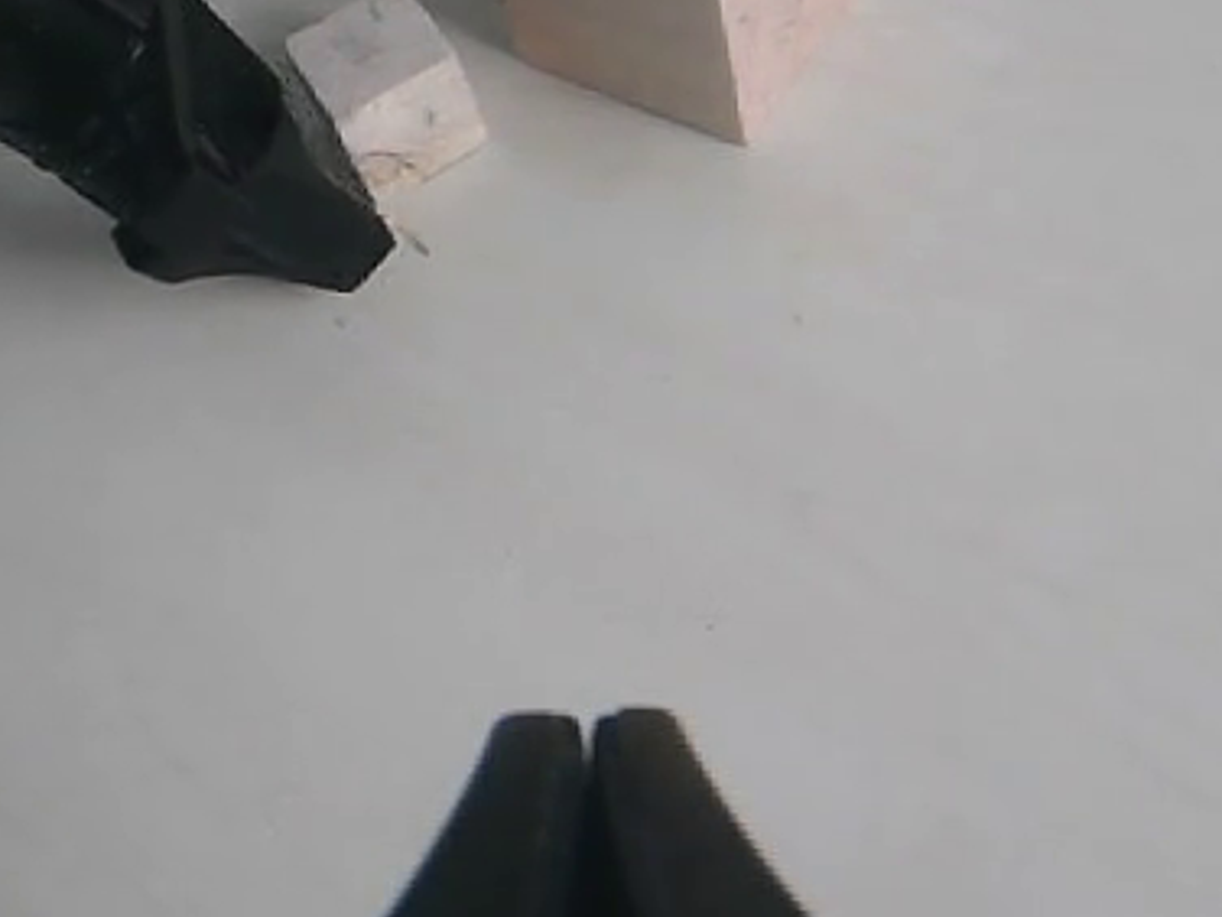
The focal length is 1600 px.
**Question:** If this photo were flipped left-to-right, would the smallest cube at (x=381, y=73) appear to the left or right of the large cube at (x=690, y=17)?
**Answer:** right

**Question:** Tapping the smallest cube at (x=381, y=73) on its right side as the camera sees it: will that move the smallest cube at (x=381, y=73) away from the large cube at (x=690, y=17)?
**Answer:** yes

